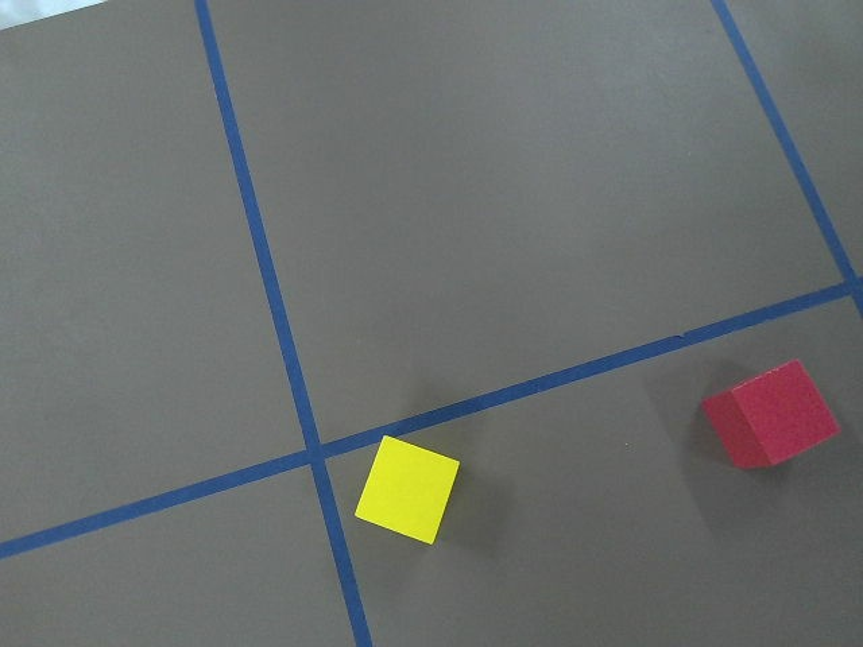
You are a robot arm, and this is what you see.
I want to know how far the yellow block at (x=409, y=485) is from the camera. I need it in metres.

Roughly 0.382 metres from the viewpoint.

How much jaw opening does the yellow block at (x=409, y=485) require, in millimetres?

49 millimetres wide.

